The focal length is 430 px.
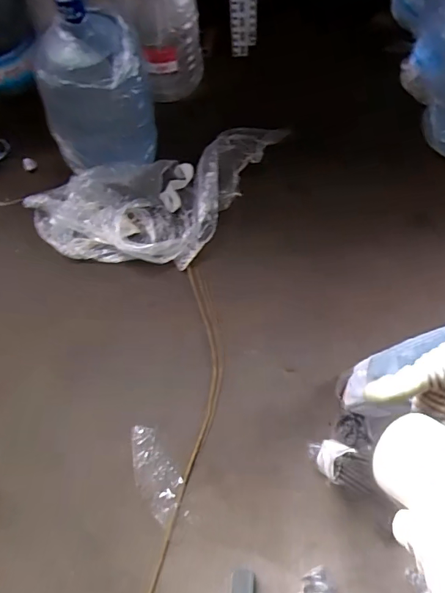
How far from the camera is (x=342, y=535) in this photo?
98.1cm

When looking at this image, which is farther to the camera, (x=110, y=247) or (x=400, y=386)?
(x=110, y=247)

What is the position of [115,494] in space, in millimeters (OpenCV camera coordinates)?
(-251, 465, 1019)

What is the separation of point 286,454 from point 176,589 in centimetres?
37.1

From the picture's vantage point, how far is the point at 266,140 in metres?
1.40

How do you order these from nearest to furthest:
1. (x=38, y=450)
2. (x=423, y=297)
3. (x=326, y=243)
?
(x=38, y=450) → (x=423, y=297) → (x=326, y=243)

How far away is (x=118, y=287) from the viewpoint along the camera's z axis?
49.57 inches

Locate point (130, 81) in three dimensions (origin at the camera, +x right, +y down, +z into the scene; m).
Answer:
(-0.219, -0.511, 1.032)

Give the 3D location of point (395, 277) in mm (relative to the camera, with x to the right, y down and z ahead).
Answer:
(496, -55, 1247)

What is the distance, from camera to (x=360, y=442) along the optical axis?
0.95 metres

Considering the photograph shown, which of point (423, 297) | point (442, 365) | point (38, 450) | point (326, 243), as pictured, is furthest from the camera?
point (326, 243)

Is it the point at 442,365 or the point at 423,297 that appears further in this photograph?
the point at 423,297

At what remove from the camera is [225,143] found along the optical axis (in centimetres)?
134.2

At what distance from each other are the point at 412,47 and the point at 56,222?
1.35 m

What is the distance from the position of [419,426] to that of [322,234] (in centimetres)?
109.9

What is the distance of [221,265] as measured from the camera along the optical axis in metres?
1.22

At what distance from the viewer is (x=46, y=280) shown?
1209 millimetres

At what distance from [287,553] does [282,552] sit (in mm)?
11

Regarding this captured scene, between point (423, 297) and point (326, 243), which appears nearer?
point (423, 297)

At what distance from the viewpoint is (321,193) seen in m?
1.39

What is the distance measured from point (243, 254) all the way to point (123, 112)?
0.49 metres

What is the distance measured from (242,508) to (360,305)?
621 mm

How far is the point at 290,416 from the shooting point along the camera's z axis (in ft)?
3.52
